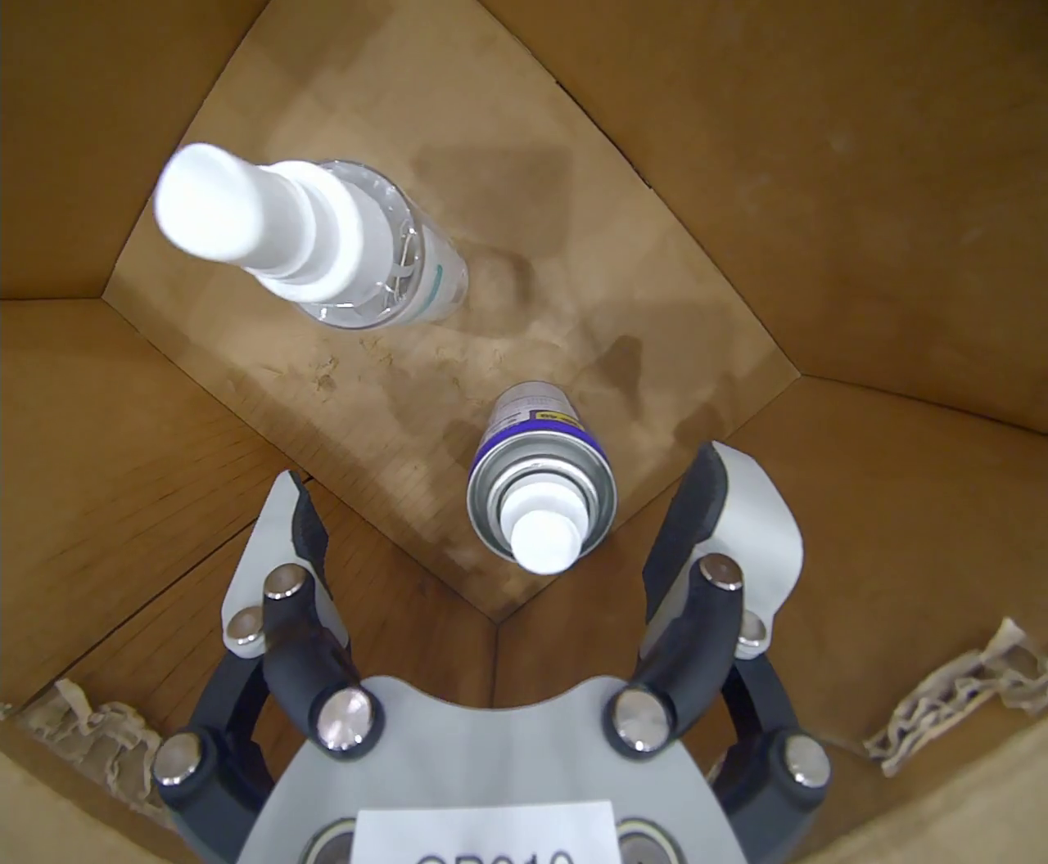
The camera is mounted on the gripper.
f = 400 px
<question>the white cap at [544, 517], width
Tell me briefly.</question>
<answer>It measures about 0.9 in.</answer>
